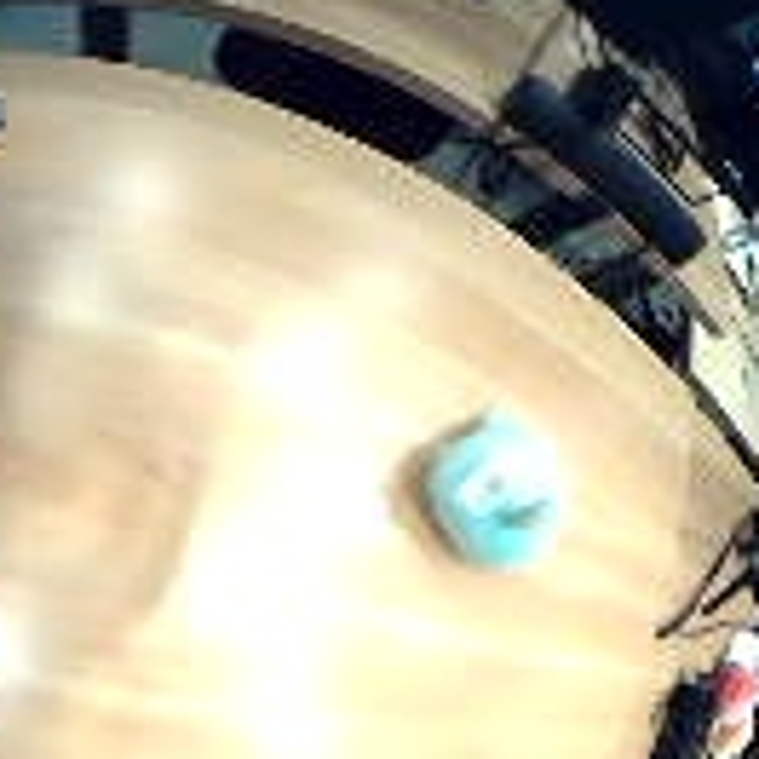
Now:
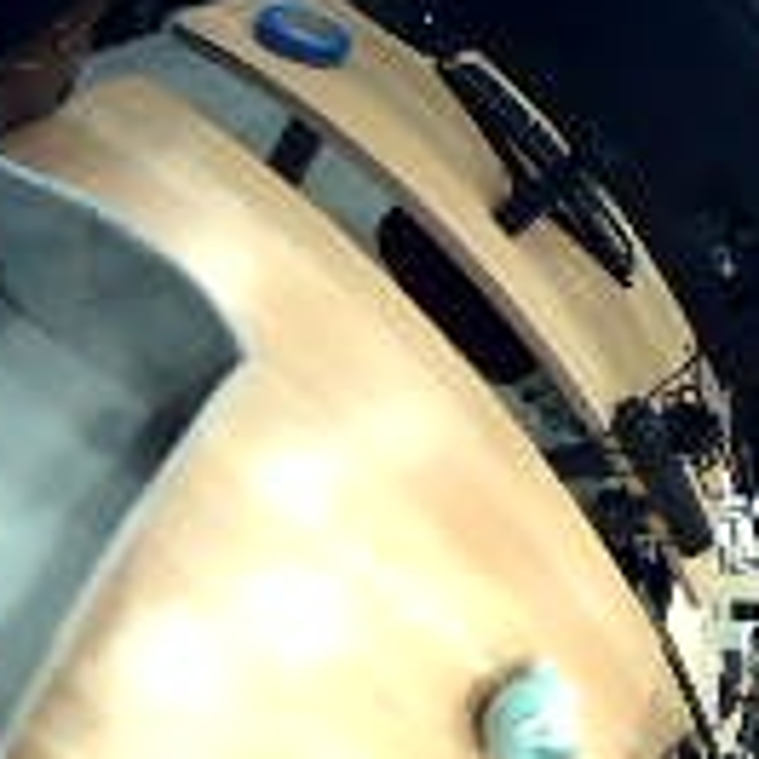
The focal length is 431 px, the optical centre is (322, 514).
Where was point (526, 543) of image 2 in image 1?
[431, 278]
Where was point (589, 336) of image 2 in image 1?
[445, 44]
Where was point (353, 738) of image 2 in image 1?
[247, 557]
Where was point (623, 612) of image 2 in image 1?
[619, 351]
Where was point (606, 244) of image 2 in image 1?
out of view
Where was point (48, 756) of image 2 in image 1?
out of view
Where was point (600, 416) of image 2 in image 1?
[478, 109]
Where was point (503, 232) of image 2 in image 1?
out of view
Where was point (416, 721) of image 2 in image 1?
[332, 521]
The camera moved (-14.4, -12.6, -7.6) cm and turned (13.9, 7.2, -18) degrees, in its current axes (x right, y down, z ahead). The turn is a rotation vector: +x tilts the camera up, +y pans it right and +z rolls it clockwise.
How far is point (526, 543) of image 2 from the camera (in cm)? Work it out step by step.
In image 1: (431, 278)
Lens distortion: too large to triangulate
Depth by eye ≈ 48.9 cm
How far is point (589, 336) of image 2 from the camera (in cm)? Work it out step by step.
In image 1: (445, 44)
Lens distortion: too large to triangulate
Depth by eye ≈ 49.5 cm
